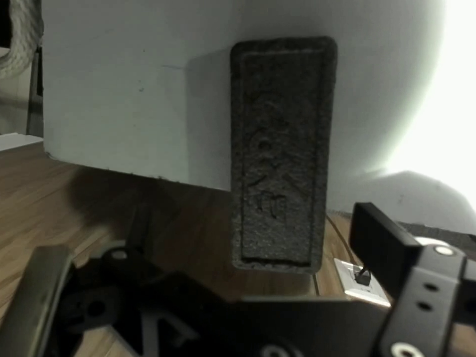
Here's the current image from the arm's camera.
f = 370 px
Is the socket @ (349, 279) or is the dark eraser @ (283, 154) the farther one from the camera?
socket
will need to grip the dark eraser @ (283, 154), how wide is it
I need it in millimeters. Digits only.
47
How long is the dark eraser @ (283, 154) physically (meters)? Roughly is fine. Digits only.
0.12
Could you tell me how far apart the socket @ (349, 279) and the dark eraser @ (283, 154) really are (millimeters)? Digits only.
676
